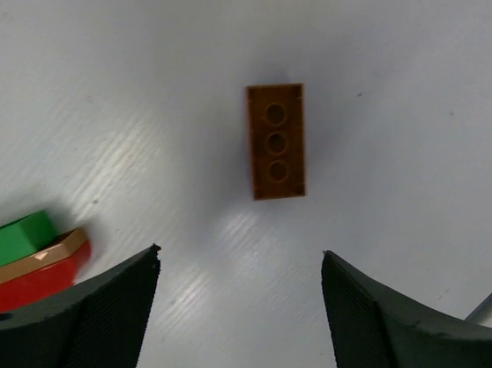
If every pixel's y is replaced by the image height minus y, which side of the orange-brown brick at (275, 106) does the green brick at (20, 238) land on, right or left? Answer in JSON.
Answer:
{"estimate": "left"}
The arm must reach the orange-brown brick at (275, 106), starting from the green brick at (20, 238); which direction across the image is that, left or right? Answer in JSON.
Answer:
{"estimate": "right"}
Printing this photo line by line beginning at the top, would the green brick at (20, 238) start printing later than the orange-brown brick at (275, 106)? Answer in JSON.
Answer:
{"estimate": "yes"}
